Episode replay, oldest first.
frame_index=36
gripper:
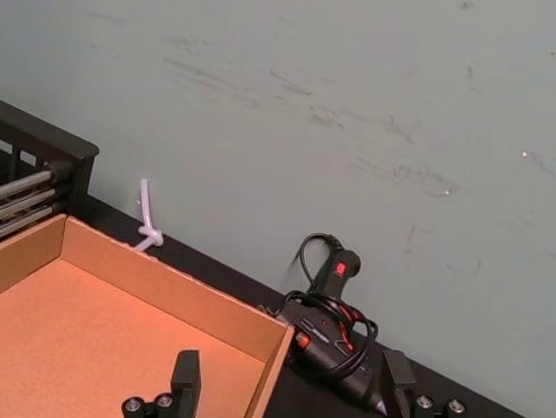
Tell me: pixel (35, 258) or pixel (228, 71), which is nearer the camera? pixel (35, 258)
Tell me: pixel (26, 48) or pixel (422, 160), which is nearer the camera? pixel (422, 160)
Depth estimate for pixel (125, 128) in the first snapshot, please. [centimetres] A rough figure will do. about 44 centimetres
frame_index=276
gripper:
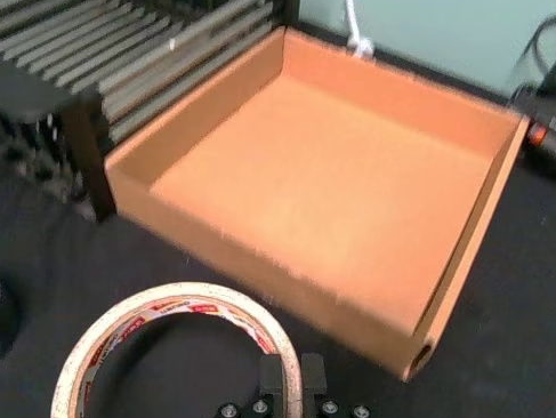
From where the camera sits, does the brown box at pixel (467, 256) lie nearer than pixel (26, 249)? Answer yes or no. yes
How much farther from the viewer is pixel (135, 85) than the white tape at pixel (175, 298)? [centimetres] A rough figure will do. about 7 centimetres
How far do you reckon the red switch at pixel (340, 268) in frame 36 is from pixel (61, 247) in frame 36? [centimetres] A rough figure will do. about 23 centimetres
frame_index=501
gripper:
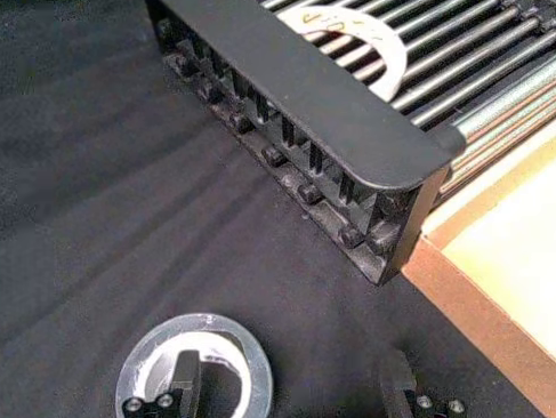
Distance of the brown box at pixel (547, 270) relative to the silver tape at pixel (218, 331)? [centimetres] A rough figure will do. about 15 centimetres
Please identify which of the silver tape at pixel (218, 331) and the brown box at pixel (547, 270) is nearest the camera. the silver tape
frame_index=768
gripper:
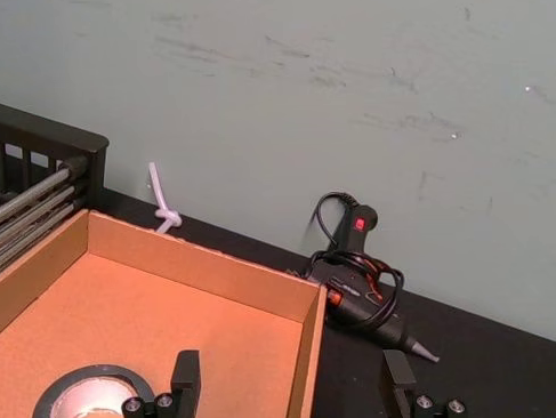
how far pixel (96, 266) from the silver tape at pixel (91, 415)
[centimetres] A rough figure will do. about 14 centimetres
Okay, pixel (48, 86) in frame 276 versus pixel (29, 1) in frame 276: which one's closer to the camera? pixel (48, 86) in frame 276
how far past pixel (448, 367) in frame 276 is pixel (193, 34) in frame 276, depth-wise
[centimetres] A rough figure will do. about 6 centimetres
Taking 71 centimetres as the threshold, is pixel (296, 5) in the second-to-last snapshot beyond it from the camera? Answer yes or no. no
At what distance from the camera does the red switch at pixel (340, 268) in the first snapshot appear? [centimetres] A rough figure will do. about 37 centimetres
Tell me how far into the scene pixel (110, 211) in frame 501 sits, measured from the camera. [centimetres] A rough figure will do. about 24 centimetres
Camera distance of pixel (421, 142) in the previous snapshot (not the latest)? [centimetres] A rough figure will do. about 14 centimetres
